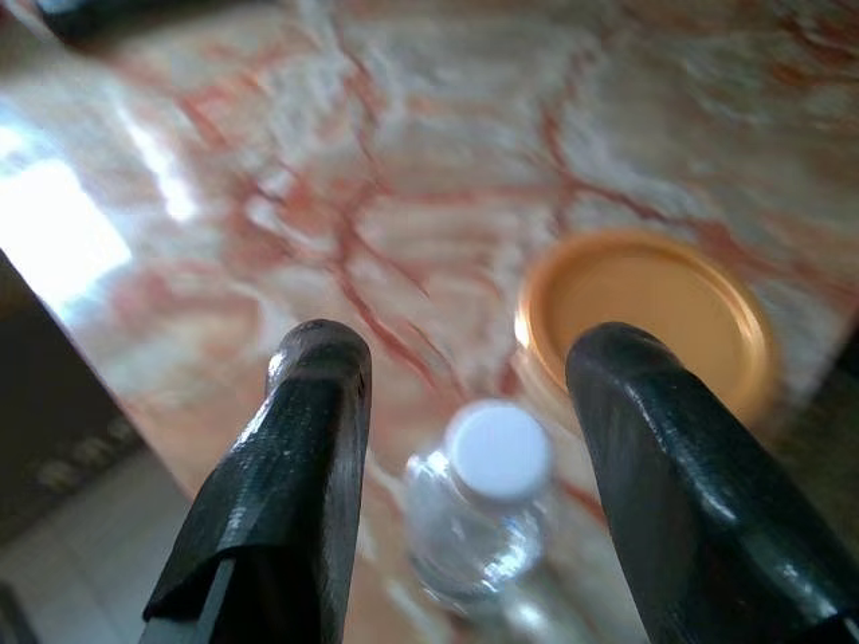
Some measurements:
would the bottle cap seen at (x=498, y=450) be more than 60 mm across
Answer:
No.
how far is it the bottle cap seen at (x=498, y=450) to the bowl seen at (x=643, y=307)
In mm, please.
Answer:
177 mm.
